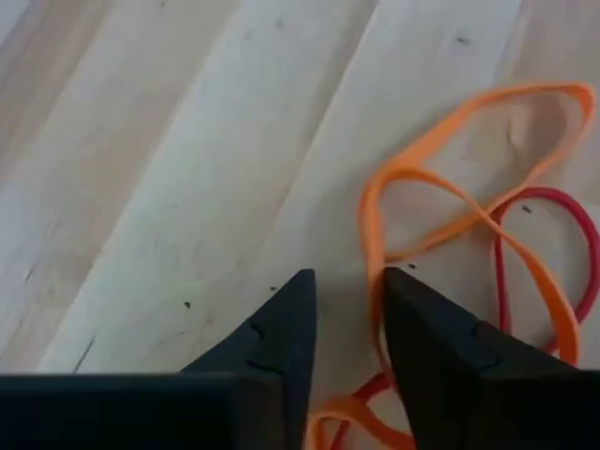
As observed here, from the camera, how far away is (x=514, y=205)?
106 millimetres

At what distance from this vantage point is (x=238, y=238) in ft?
0.380

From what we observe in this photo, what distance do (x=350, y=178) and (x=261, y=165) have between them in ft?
0.086

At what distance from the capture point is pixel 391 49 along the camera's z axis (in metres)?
0.123

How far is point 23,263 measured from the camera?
124mm

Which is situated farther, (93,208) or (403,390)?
(93,208)

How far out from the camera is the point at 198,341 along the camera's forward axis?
0.111 meters

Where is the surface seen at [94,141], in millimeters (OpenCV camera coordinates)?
(-65, -26, 131)

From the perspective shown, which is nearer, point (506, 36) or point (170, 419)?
point (170, 419)

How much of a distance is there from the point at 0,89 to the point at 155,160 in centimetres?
6.5

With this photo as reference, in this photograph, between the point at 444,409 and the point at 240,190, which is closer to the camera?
the point at 444,409

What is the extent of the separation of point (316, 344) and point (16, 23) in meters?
0.152

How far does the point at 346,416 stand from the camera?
0.325 ft

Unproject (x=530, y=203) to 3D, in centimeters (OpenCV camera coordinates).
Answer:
(6.2, -0.6, 10.6)

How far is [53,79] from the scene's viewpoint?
0.455 feet

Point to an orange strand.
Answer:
(369, 244)

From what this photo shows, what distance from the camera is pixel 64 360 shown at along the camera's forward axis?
115 millimetres

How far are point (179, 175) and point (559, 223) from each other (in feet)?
0.350
